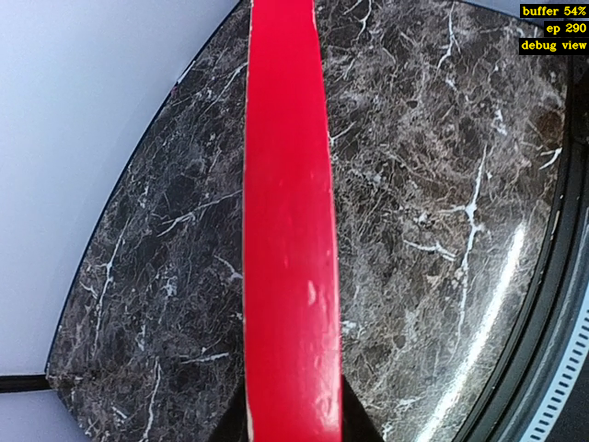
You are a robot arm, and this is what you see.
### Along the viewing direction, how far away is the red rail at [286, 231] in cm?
7.3

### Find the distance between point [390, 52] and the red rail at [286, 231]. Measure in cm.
51.0

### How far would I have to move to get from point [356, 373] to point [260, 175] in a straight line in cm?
35.1

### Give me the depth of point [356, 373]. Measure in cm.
35.3

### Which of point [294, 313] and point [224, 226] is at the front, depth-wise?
point [294, 313]

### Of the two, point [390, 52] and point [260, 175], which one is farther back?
point [390, 52]

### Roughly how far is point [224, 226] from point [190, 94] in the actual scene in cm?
29.9

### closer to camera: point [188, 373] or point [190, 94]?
point [188, 373]

